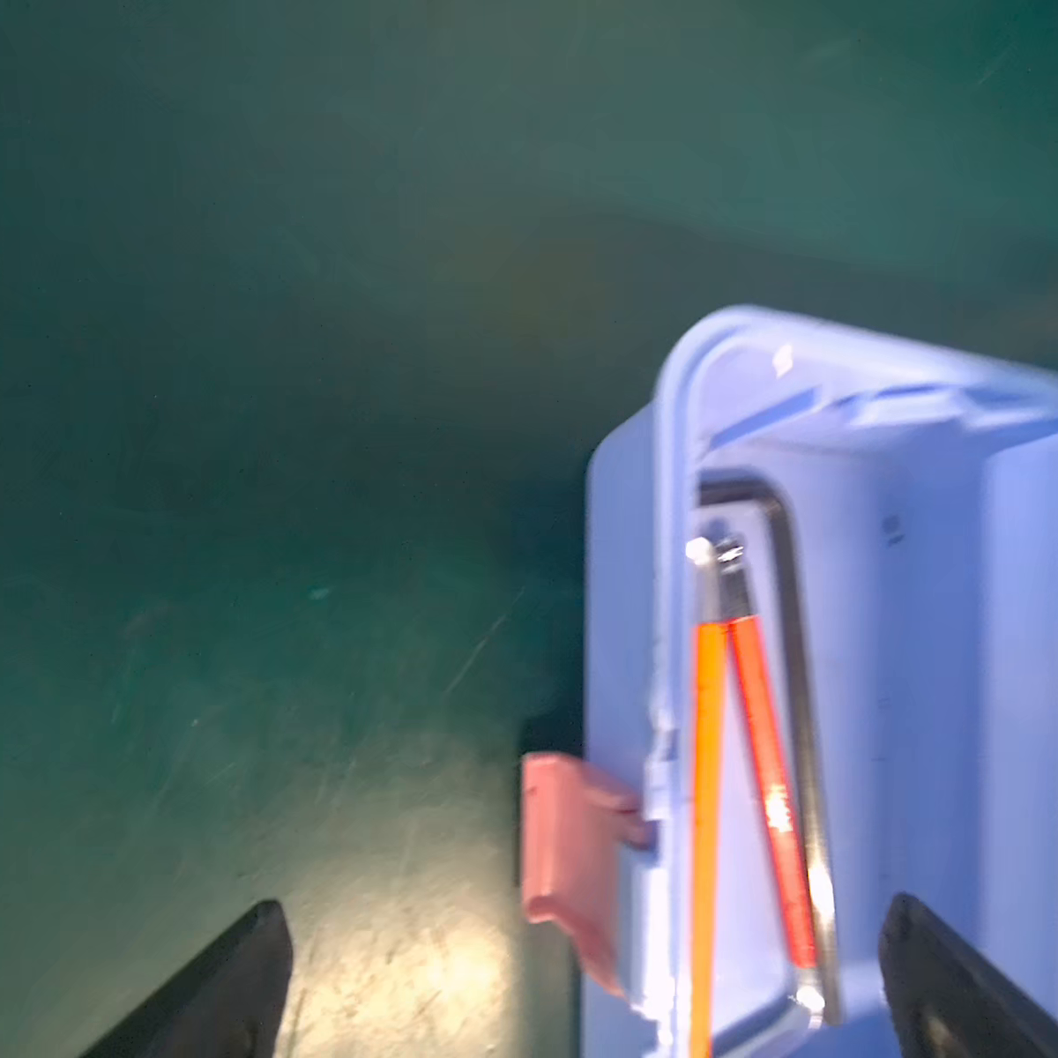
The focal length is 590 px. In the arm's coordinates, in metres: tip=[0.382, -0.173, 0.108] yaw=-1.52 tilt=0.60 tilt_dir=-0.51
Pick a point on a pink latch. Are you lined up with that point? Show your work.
Pink latch: pixel (581, 817)
Where the gripper would land if it went straight down: (471, 754)
Error right in the image ≈ 0.025 m
Error up in the image ≈ -0.010 m
Image right, in the arm's axes = (cos(yaw), sin(yaw)) = (cos(-1.52), sin(-1.52)) = (0.051, -0.999)
Image up, in the arm's axes = (-sin(yaw), cos(yaw)) = (0.999, 0.051)
Move = error right × image right + error up × image up = 0.025 × (0.051, -0.999) + (-0.010) × (0.999, 0.051) = (-0.009, -0.025) m
New position = tip + move = (0.382, -0.173) + (-0.009, -0.025) = (0.373, -0.198) m
Distance to move = √((-0.009)² + (-0.025)²) = 0.027 m
Lined up (within 0.02 m)? 0.027 ≥ 0.02, so no
